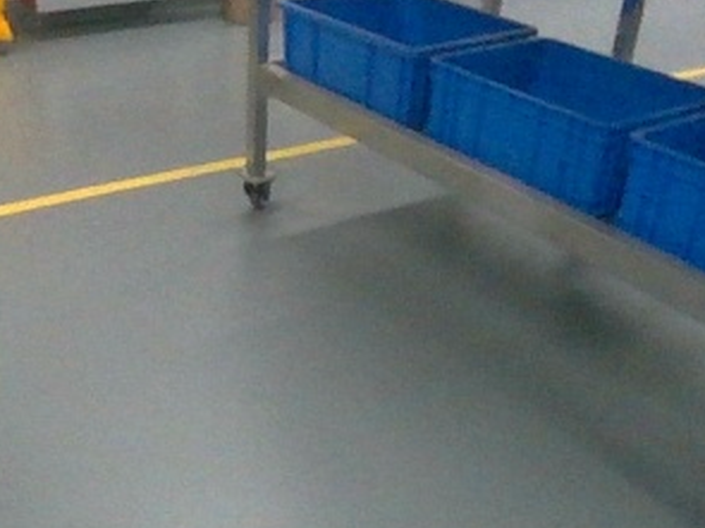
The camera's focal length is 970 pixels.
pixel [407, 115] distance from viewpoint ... 201.3 cm
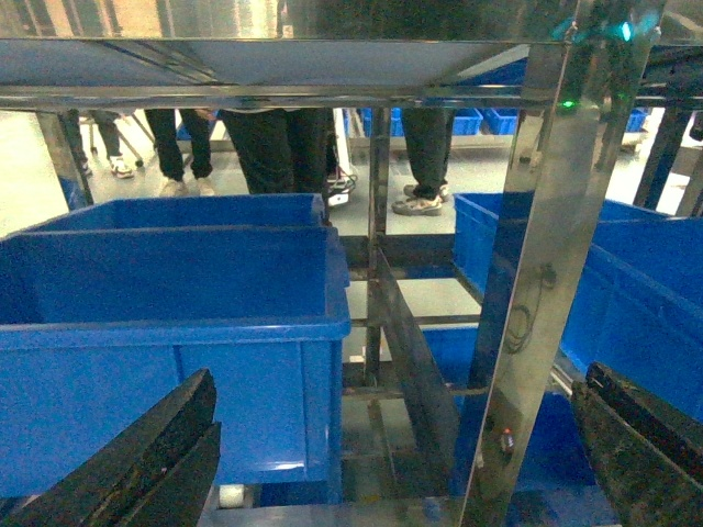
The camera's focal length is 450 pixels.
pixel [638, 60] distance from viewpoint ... 18.9 cm
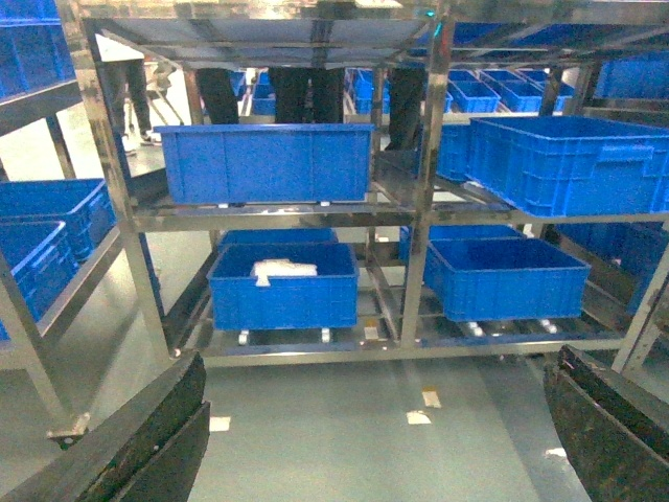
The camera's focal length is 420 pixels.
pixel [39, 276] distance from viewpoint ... 106.6 cm
